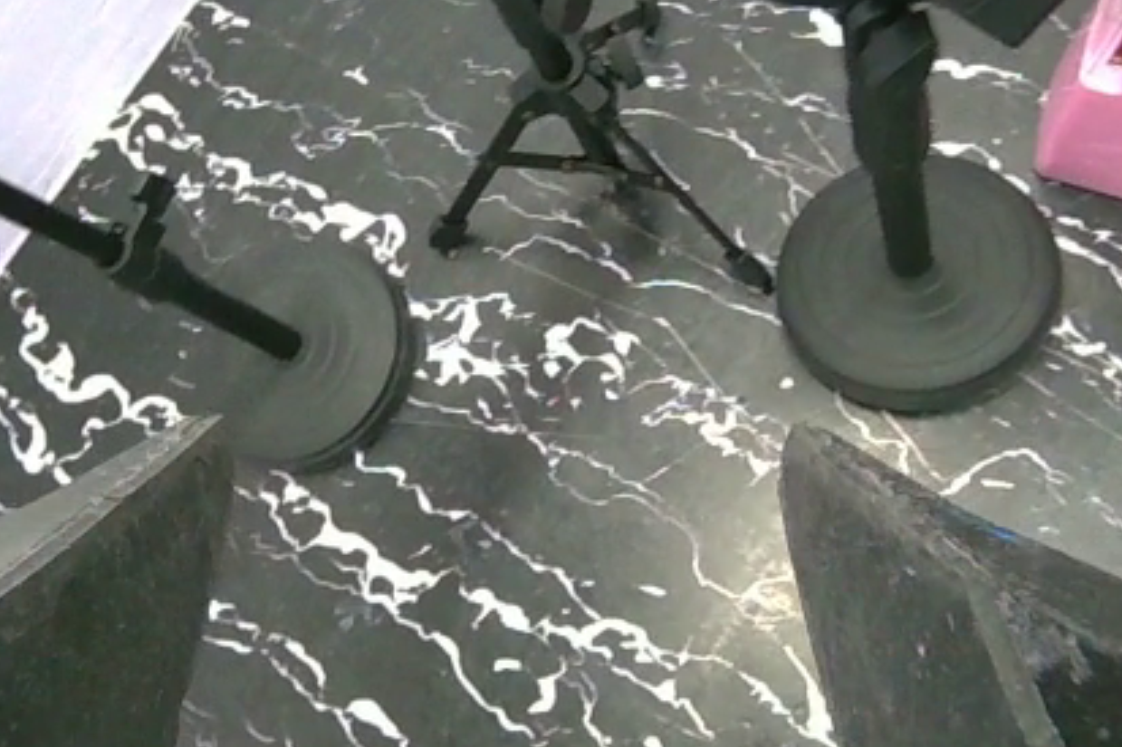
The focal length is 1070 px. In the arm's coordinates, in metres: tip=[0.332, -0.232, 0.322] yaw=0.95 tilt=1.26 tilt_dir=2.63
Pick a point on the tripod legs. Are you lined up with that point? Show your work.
Tripod legs: at (596, 139)
Going straight down, the gripper lands at: (749, 633)
Offset right in the picture ≈ -0.044 m
Offset up in the picture ≈ 0.199 m
Picture right, in the arm's axes = (cos(yaw), sin(yaw)) = (cos(0.95), sin(0.95)) = (0.582, 0.813)
Picture up, in the arm's axes = (-sin(yaw), cos(yaw)) = (-0.813, 0.582)
Move = offset right × picture right + offset up × picture up = -0.044 × (0.582, 0.813) + 0.199 × (-0.813, 0.582) = (-0.187, 0.080) m
Target = tip + move = (0.332, -0.232) + (-0.187, 0.080) = (0.145, -0.152) m
Distance to move = √((-0.187)² + 0.080²) = 0.203 m
Lined up (within 0.02 m)? 0.203 ≥ 0.02, so no
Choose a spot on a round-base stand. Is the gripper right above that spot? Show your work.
Round-base stand: at (919, 289)
Going straight down, the gripper lands at: (749, 633)
Offset right in the picture ≈ 0.079 m
Offset up in the picture ≈ 0.129 m
Picture right, in the arm's axes = (cos(yaw), sin(yaw)) = (cos(0.95), sin(0.95)) = (0.582, 0.813)
Picture up, in the arm's axes = (-sin(yaw), cos(yaw)) = (-0.813, 0.582)
Move = offset right × picture right + offset up × picture up = 0.079 × (0.582, 0.813) + 0.129 × (-0.813, 0.582) = (-0.059, 0.139) m
Target = tip + move = (0.332, -0.232) + (-0.059, 0.139) = (0.273, -0.093) m
Distance to move = √((-0.059)² + 0.139²) = 0.151 m
Lined up (within 0.02 m)? 0.151 ≥ 0.02, so no
